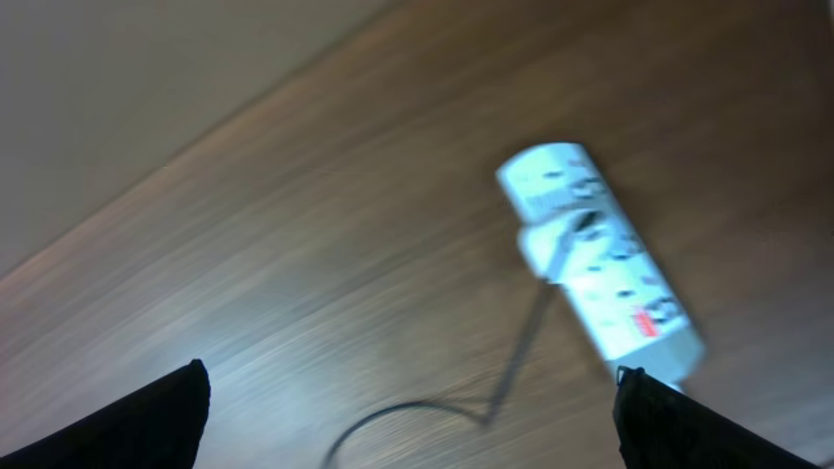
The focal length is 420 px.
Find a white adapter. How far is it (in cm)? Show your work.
Position in the image: (609, 278)
Opposite edges: (564, 289), (640, 242)
Size in the image = √((640 − 564)² + (289 − 242)²) = 89 px
Actual size ≈ 7.2 cm
Depth = focal length × actual size / size in the image = 420 × 7.2 / 89 = 34.0 cm
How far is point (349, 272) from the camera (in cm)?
40.3
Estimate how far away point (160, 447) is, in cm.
8.0
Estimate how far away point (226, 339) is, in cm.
42.4
